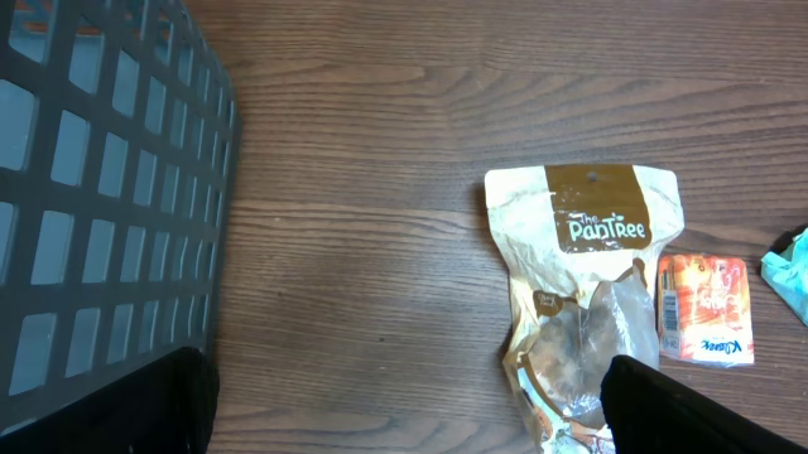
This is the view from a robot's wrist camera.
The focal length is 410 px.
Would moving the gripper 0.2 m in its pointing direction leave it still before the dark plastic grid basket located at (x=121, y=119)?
no
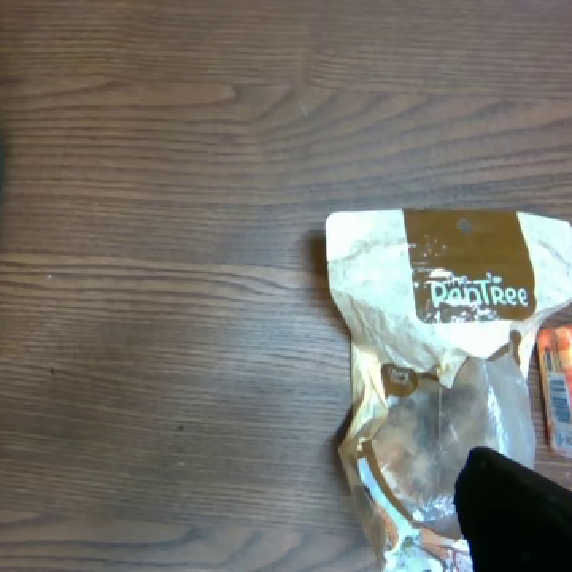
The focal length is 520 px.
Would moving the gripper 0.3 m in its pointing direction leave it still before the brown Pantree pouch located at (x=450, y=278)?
no
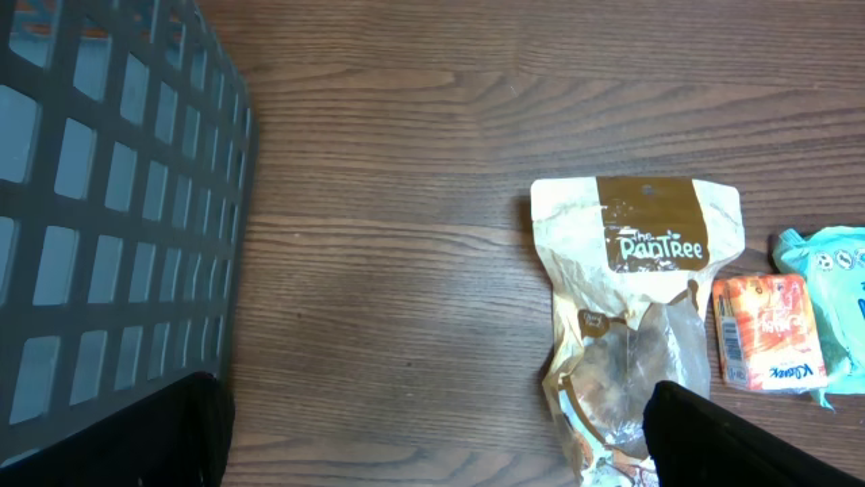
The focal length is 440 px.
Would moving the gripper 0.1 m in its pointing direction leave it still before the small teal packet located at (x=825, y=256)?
yes
